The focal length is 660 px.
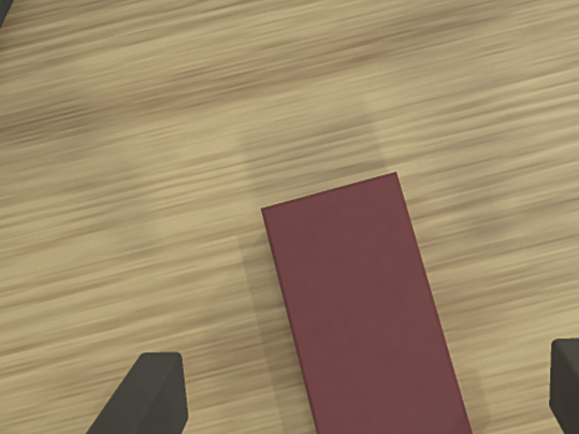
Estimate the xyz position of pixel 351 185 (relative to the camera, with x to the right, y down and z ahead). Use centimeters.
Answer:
(1.6, -0.8, 17.0)

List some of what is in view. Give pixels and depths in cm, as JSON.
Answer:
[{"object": "block", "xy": [367, 328], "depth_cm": 16.4}]

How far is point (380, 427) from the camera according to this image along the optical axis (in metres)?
0.160

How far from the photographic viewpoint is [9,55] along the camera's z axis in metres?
0.213

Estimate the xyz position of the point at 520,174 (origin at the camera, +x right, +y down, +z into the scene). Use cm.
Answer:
(6.7, -1.2, 18.8)

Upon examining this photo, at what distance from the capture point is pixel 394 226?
0.167 m

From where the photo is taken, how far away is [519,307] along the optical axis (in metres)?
0.182

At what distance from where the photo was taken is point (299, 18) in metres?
0.203

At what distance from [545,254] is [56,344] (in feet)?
0.468

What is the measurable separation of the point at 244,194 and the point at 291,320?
0.046 m

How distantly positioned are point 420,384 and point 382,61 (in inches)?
3.78

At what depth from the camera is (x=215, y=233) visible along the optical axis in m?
0.196

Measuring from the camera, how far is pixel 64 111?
208 mm

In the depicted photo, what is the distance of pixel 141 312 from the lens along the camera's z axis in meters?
0.195

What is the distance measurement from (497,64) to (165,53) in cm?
10.2
